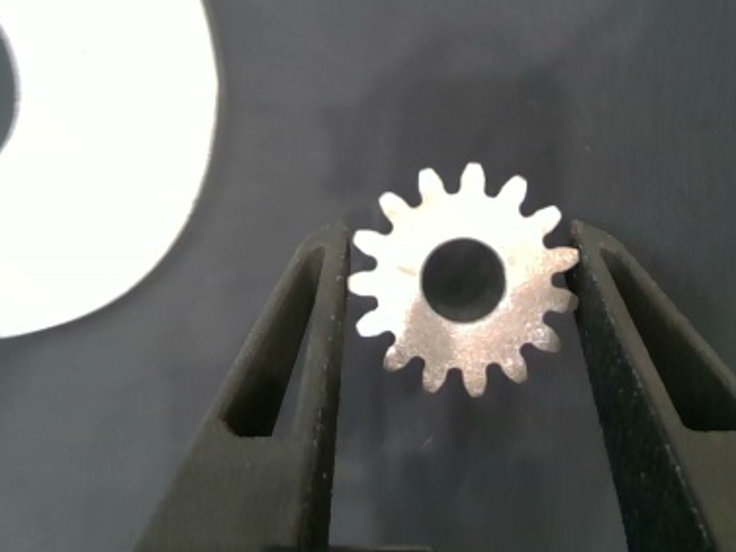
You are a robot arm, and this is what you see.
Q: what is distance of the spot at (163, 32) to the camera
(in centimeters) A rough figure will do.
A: That's 15 cm.
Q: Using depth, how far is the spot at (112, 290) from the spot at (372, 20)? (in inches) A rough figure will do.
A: ~4 in
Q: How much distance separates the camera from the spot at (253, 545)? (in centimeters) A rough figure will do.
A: Somewhere near 7 cm.
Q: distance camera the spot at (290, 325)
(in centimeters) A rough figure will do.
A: Depth: 10 cm.
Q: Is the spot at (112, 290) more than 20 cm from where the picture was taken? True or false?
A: False.
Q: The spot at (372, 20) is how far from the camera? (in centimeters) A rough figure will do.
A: 15 cm from the camera.
